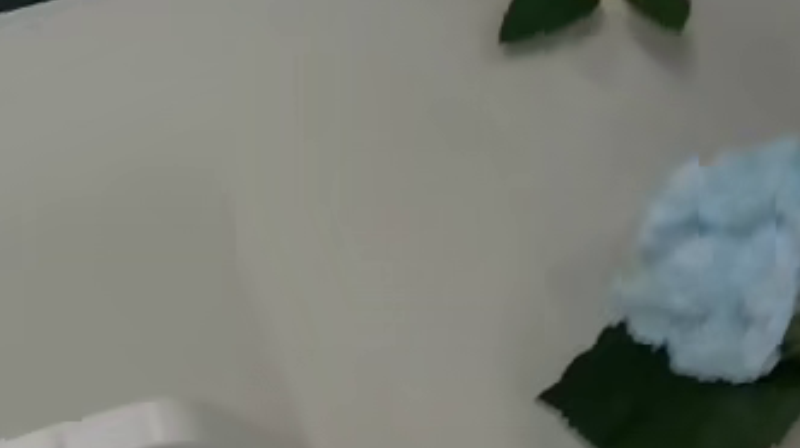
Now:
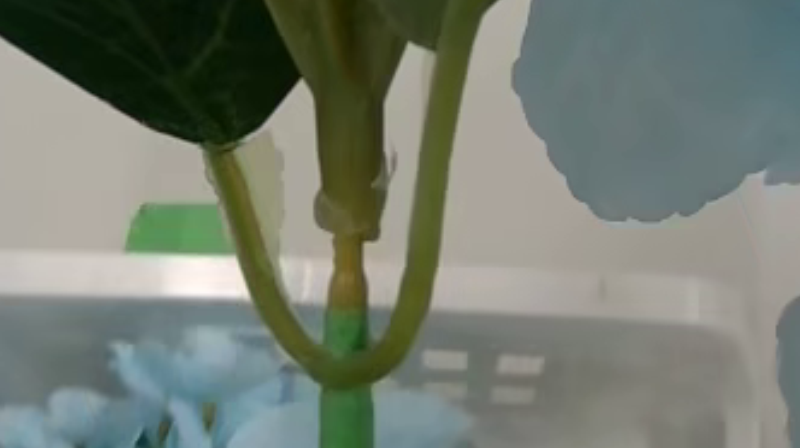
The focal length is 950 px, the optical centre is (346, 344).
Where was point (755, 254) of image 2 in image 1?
[264, 336]
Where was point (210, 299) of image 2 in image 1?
out of view
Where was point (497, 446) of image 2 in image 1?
out of view
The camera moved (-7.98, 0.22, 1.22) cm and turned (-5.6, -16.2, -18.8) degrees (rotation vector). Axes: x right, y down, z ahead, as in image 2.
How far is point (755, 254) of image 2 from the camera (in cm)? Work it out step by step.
Match in image 1: (264, 336)
Lens distortion: small
With the camera's turn undone = (264, 336) rotated by (5.6, 16.2, 18.8) degrees = (554, 261)
Parallax in x = 554 - 755 = -201 px
Pixels from centre = 554 - 346 = 208 px
Depth = (focal length * move right - pixels from centre * move ahead) / parallax = (950 * (-7.98) - 208 * 1.22) / (-201) = (-7581 - 253.76) / (-201) = -7834.76 / (-201) = 39.0 cm
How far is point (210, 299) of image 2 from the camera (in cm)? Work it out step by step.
Match in image 1: out of view, so can't triangulate
Depth: about 27.7 cm
